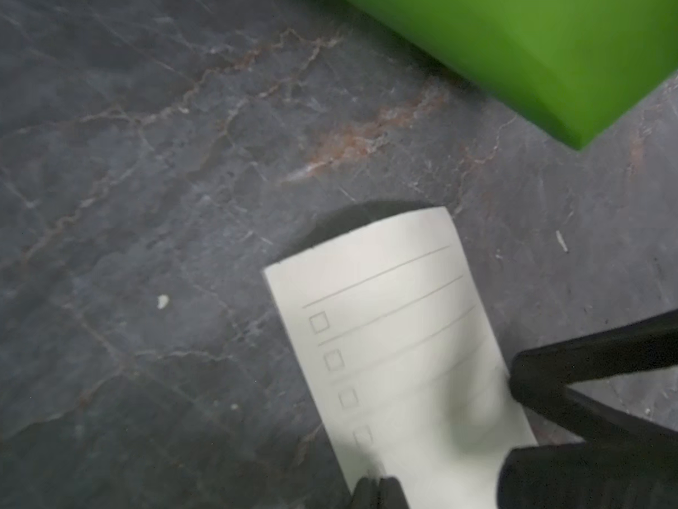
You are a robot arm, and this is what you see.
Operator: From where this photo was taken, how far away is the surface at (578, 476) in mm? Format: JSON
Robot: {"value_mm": 67}
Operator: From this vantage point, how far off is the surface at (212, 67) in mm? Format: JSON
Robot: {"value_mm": 108}
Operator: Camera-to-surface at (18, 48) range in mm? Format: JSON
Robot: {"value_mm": 93}
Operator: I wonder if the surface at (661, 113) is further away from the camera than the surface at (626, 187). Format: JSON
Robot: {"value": true}
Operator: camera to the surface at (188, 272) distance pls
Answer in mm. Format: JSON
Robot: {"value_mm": 94}
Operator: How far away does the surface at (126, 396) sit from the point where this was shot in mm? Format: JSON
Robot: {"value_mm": 83}
